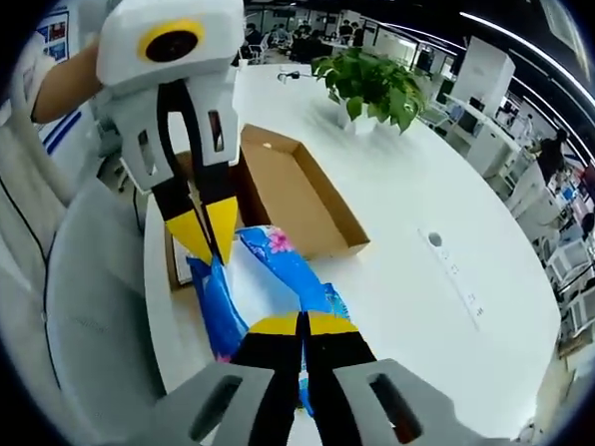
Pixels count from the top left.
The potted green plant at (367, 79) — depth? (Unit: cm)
Estimated at 45.6 cm.

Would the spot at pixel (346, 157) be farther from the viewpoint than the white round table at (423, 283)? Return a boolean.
true

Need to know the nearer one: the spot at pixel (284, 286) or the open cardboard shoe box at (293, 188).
The spot at pixel (284, 286) is closer.

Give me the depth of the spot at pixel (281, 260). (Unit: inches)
Its depth is about 6.6 in.

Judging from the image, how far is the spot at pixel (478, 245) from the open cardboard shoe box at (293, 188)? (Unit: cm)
Around 52.0 cm.

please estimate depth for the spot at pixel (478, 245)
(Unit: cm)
Its depth is about 41.6 cm.

